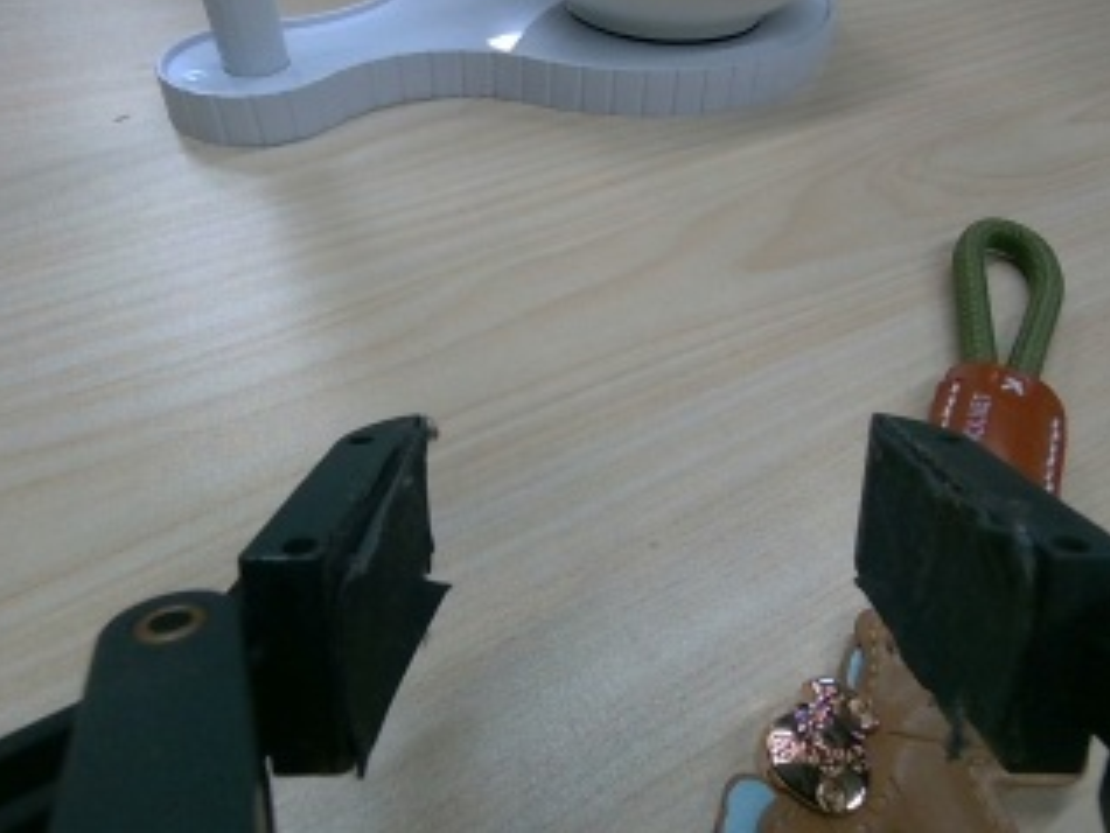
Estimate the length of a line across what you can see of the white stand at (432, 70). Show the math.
True size ≈ 21.8 cm
Endpoints: (159, 70), (817, 70)
Apparent size = 817 - 159 = 658 px
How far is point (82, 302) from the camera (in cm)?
17.3
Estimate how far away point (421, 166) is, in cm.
22.2
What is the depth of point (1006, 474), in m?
0.082
